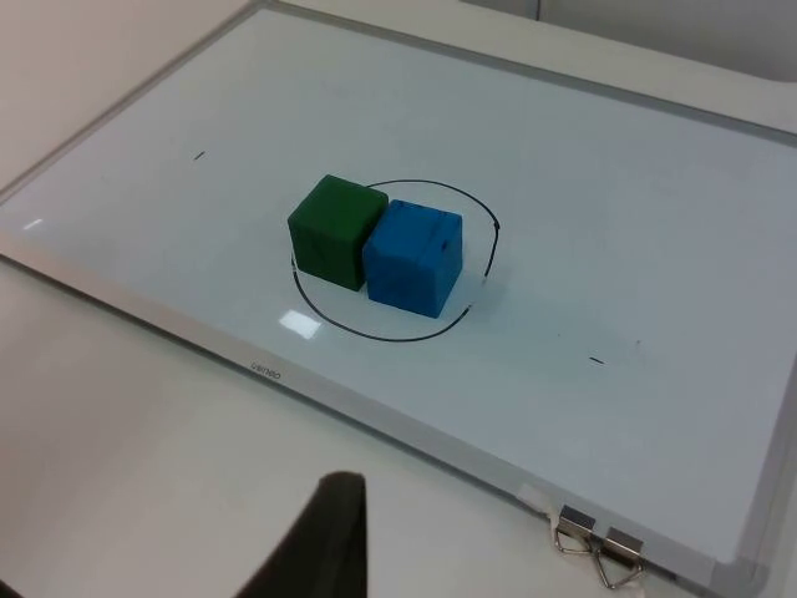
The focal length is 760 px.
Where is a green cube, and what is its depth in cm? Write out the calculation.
Location: (334, 228)
Edges: (318, 277), (348, 181)
Apparent size = sqrt((348 - 318)^2 + (277 - 181)^2) = 101 px
Real size ≈ 6.9 cm
Depth = focal length * real size / apparent size = 760 * 6.9 / 101 = 51.9 cm
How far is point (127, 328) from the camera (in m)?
0.513
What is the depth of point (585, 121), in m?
0.633
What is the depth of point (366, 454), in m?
0.443
